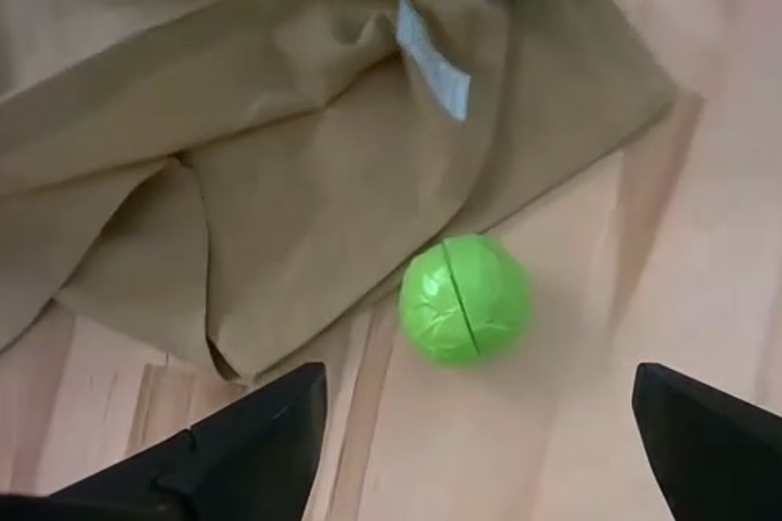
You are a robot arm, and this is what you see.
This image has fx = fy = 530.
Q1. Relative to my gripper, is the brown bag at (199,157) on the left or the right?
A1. Left

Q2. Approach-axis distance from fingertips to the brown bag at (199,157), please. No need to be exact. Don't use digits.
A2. Thirteen centimetres

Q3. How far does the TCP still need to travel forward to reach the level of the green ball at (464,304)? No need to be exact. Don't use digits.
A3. Nine centimetres

